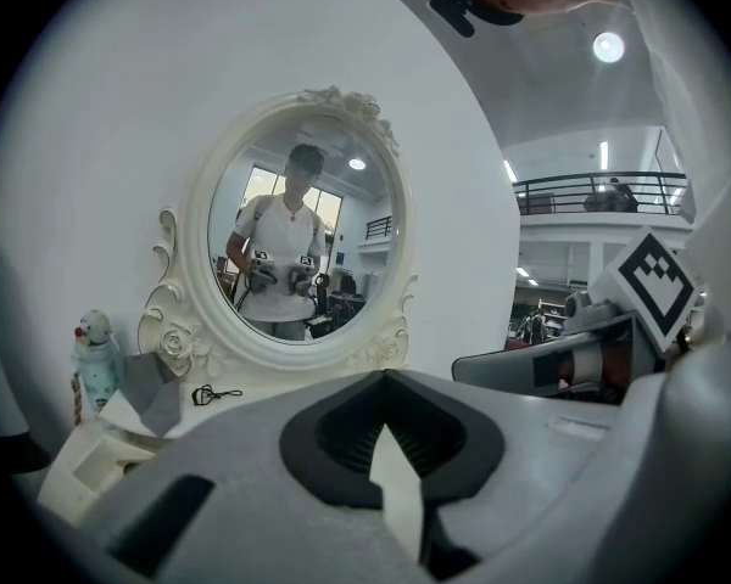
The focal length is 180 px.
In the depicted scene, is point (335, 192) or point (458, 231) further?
point (458, 231)

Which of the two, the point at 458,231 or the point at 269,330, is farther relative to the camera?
the point at 458,231

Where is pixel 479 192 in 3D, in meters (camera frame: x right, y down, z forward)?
(0.565, -0.496, 0.751)

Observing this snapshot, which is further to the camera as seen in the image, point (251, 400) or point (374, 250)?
point (374, 250)

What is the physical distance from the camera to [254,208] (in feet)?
1.095

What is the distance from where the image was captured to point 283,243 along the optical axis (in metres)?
0.384

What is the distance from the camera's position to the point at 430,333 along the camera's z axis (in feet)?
2.057

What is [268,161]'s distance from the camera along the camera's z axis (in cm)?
32.3

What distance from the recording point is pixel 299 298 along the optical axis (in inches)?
16.59

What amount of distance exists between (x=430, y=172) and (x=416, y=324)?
0.515 meters

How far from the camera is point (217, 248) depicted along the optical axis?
12.01 inches

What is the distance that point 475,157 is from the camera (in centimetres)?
71.8

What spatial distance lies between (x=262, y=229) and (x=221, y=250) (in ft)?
0.308

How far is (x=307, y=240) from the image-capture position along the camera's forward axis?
41.3 centimetres

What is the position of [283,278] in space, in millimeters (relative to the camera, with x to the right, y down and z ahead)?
(-183, -30, 395)

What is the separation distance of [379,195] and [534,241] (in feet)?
11.213

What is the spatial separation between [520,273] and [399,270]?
5.371 metres
